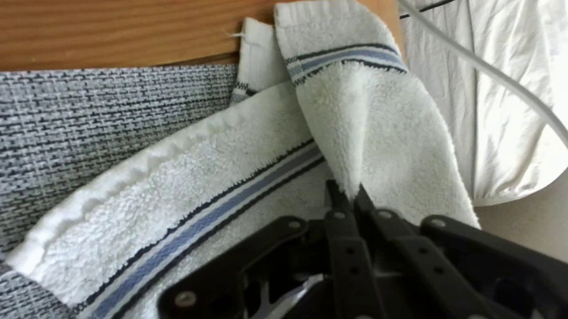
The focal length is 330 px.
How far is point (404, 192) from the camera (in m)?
0.165
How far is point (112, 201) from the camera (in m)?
0.140
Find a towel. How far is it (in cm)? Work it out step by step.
Position in the image: (231, 174)
Opposite edges: (57, 205), (432, 100)
Span in pixels = √((432 − 57)² + (205 − 100)²) = 389 px
True span ≈ 18.4 cm
Distance = focal length × true span ÷ span in pixels = 330 × 18.4 ÷ 389 = 15.6 cm
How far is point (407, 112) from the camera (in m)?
0.175
